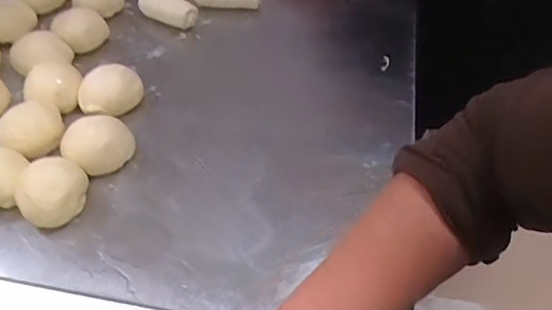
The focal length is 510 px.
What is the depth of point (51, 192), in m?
0.453
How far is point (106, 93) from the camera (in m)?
0.551
